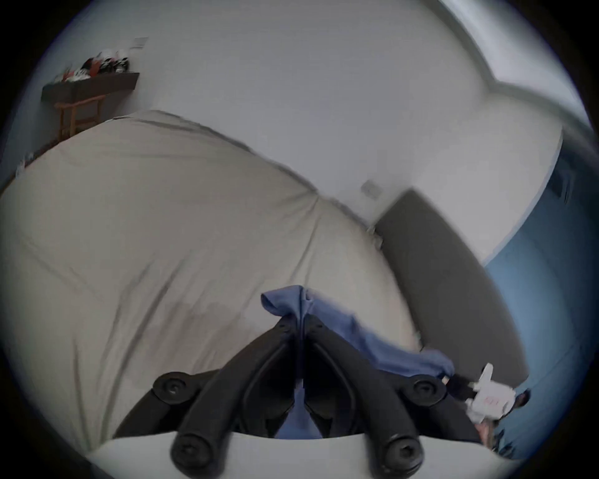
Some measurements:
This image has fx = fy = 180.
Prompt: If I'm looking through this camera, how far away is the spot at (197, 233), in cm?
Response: 42.8 cm.

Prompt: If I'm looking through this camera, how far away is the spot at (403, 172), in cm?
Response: 117.0 cm.

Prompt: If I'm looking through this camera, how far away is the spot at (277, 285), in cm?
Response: 48.3 cm.

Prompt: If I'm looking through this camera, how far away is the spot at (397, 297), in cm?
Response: 91.3 cm.

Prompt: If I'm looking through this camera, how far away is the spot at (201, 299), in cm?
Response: 32.7 cm.

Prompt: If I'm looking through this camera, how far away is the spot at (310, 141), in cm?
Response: 104.0 cm.

